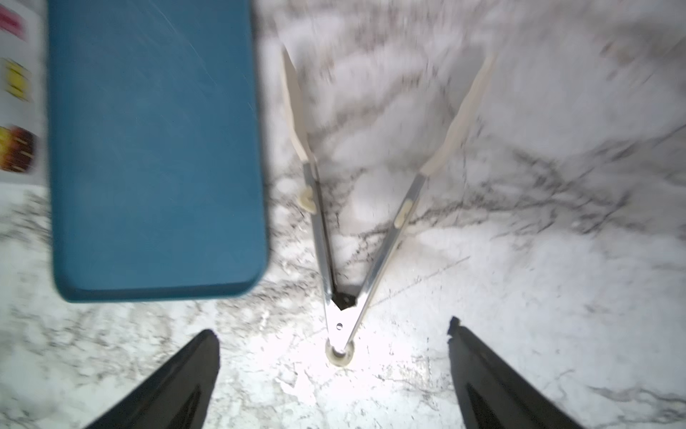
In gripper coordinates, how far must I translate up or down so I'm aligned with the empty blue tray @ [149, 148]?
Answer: up 1.1 in
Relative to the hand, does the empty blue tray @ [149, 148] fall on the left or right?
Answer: left
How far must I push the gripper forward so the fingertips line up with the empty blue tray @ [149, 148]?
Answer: approx. 7.4 in
